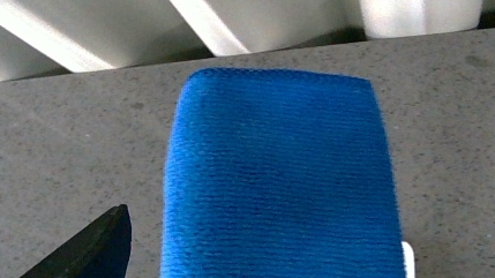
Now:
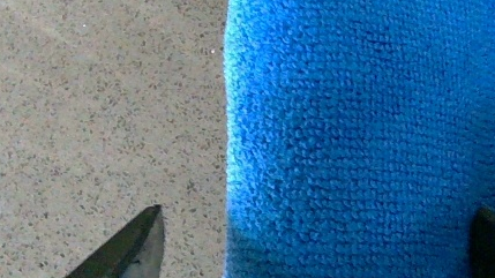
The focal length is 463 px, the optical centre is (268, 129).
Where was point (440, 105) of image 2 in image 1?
[286, 206]
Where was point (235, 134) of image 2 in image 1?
[168, 226]
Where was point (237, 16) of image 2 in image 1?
[172, 156]
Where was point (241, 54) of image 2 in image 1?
[173, 180]
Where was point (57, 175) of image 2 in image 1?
hidden
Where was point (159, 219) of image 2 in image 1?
on the gripper
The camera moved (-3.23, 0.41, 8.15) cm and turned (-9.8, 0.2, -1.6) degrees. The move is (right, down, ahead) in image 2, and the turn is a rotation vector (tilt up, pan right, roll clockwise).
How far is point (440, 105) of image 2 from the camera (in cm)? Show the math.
In image 1: (286, 206)
Lens distortion: small
Corrected for the turn = (286, 206) rotated by (9.8, -0.2, 1.6) degrees = (283, 127)
Parallax in x = 283 - 440 = -157 px
Pixels from centre = 283 - 268 = 15 px
Depth = (focal length * move right - pixels from centre * move ahead) / parallax = (463 * (-3.23) - 15 * 8.15) / (-157) = (-1495.49 - 122.25) / (-157) = -1617.74 / (-157) = 10.3 cm
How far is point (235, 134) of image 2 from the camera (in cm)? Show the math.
In image 1: (168, 226)
Lens distortion: small
Corrected for the turn = (168, 226) rotated by (9.8, -0.2, 1.6) degrees = (167, 143)
Parallax in x = 167 - 235 = -68 px
Pixels from centre = 167 - 268 = -101 px
Depth = (focal length * move right - pixels from centre * move ahead) / parallax = (463 * (-3.23) - (-101) * 8.15) / (-68) = (-1495.49 - (-823.15)) / (-68) = -672.34 / (-68) = 9.9 cm
